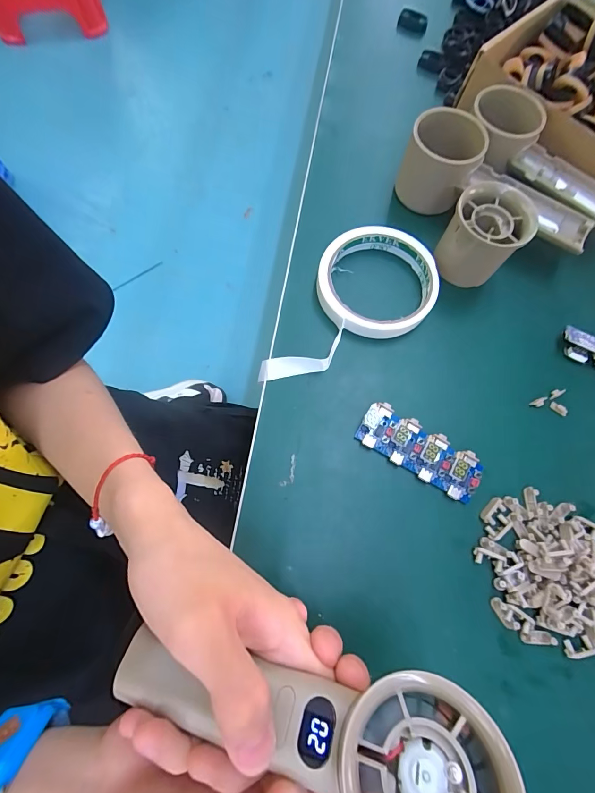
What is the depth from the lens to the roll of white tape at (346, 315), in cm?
27.7
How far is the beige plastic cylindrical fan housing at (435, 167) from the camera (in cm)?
29.7
